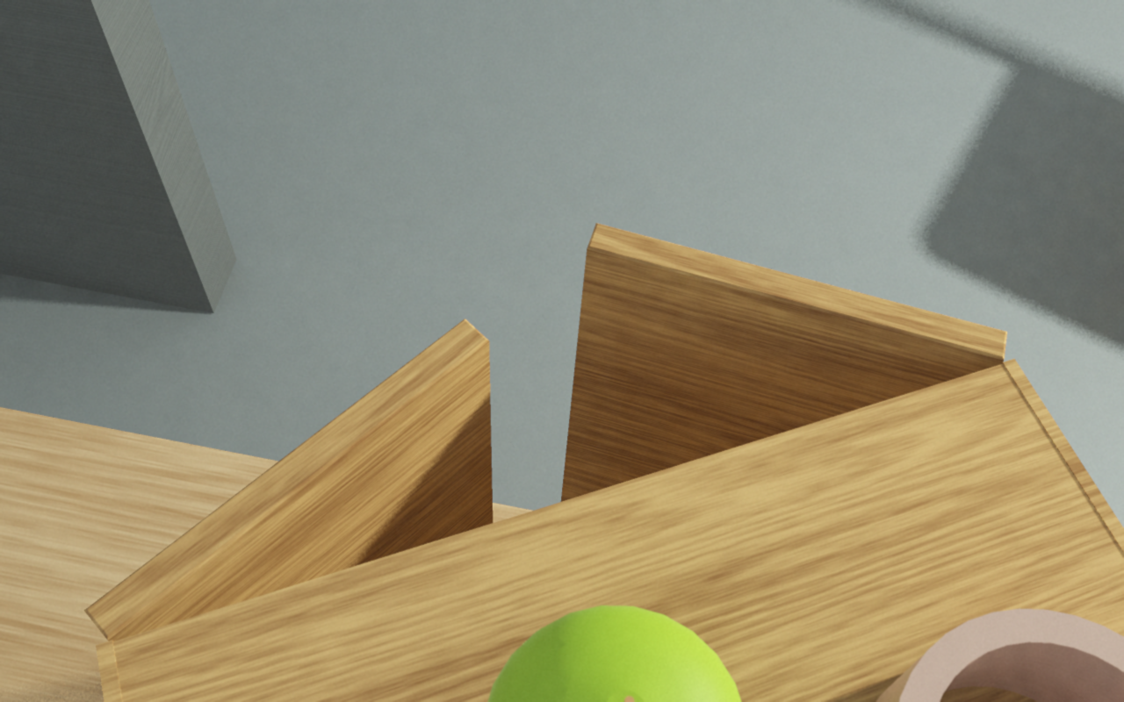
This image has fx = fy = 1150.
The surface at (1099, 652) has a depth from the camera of 0.339 metres.
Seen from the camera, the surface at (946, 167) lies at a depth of 2.020 metres.
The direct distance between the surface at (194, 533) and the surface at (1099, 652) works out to 0.292 metres.
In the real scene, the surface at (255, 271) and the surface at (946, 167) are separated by 1.193 metres, point to point.
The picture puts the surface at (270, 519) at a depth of 0.407 metres.
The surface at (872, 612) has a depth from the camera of 0.393 metres.
